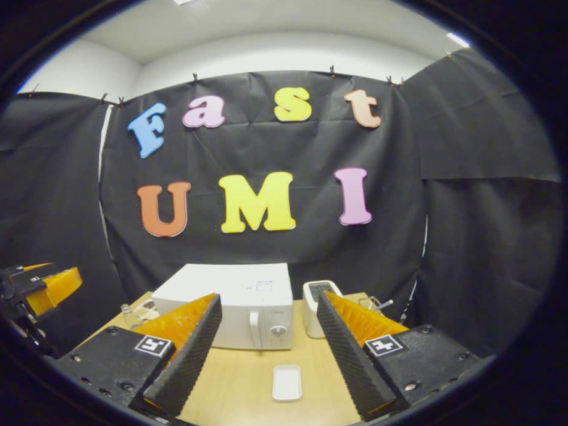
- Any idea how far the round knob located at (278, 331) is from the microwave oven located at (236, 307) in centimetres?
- 15 cm.
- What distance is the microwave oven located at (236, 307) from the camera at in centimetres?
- 46 cm.
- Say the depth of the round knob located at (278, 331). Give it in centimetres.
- 47 cm.
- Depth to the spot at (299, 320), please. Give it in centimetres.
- 70 cm.
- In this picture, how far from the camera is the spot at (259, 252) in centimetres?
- 97 cm.
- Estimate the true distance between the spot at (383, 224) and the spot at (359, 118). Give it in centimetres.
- 66 cm.
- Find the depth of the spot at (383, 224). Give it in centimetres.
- 95 cm.
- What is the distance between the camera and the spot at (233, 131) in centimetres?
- 90 cm.
